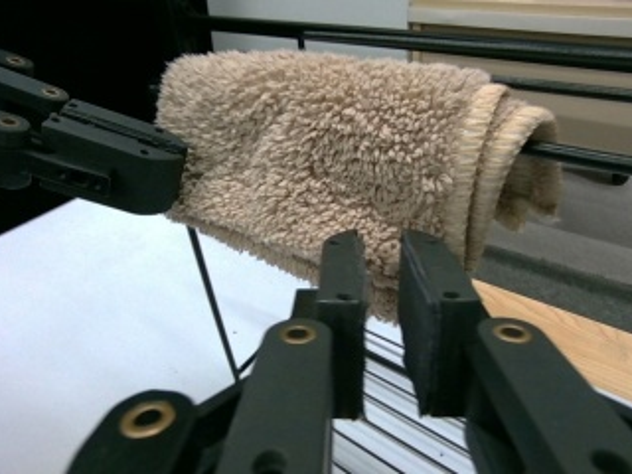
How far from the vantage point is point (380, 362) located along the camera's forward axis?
1.233 feet

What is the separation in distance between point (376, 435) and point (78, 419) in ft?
0.784

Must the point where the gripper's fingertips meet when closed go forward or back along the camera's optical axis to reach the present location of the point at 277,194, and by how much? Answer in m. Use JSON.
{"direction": "forward", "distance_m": 0.019}

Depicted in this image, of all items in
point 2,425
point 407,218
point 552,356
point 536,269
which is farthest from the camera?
point 536,269

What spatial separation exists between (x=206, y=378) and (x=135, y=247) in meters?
0.238

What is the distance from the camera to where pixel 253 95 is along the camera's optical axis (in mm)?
142

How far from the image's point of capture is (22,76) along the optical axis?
14.6 cm

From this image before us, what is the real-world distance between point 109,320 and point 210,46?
1334 millimetres

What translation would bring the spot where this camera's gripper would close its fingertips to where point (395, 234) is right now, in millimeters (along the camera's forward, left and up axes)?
(1, -5, 7)

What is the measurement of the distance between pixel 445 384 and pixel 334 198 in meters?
0.062

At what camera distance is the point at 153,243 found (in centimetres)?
55.0

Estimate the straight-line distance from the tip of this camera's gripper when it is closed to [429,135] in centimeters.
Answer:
3.8

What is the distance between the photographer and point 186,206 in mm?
158

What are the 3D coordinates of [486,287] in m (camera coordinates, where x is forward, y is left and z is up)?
(0.460, -0.188, -0.055)

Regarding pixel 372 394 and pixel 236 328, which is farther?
pixel 236 328

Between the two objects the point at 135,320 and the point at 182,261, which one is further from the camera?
the point at 182,261

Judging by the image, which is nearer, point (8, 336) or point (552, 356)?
point (552, 356)

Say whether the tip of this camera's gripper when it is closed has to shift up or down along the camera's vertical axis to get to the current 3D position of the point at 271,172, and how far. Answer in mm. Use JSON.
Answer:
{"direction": "up", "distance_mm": 26}

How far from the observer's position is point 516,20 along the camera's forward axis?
3.572 feet

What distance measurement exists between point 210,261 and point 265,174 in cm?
39.5

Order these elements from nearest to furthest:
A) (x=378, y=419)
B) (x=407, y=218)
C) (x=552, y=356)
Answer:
(x=552, y=356)
(x=407, y=218)
(x=378, y=419)

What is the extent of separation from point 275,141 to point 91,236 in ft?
1.726

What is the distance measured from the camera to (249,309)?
440 millimetres

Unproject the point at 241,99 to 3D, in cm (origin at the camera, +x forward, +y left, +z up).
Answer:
(14.4, 2.4, 4.6)

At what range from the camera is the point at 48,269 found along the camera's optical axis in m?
0.523

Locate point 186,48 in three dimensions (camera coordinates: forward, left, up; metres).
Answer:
(1.473, 0.435, 0.638)

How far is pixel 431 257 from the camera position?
8.7cm
